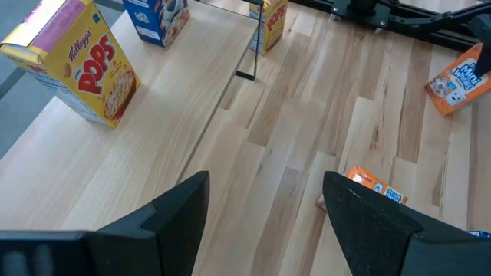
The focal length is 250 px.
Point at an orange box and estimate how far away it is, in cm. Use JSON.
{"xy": [456, 87], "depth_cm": 44.7}
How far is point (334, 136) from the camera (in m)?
0.464
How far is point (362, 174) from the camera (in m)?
0.310
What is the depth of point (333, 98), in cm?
49.6
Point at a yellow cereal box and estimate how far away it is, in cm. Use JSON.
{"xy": [62, 45], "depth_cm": 20.1}
